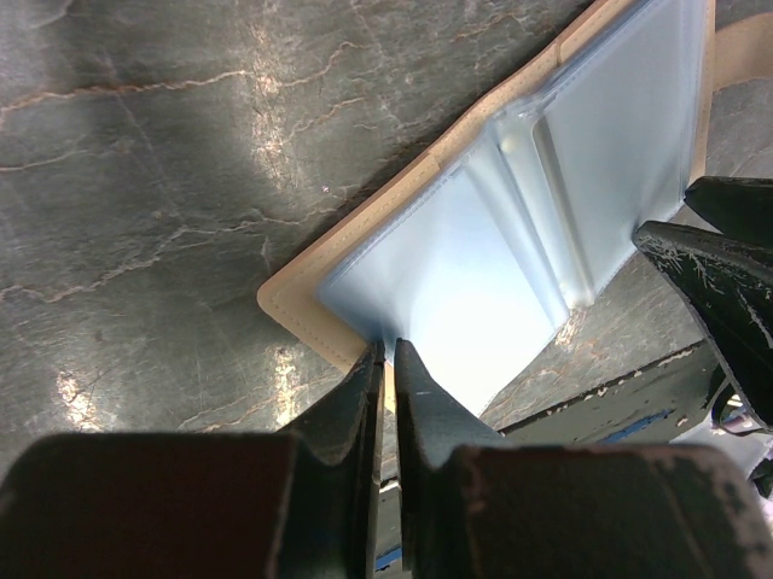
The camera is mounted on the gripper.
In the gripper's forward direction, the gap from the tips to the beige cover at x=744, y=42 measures 0.086 metres.
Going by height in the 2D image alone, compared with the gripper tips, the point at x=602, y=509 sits lower.
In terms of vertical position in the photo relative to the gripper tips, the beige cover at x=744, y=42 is further up.
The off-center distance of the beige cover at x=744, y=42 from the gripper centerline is 0.122 metres right.
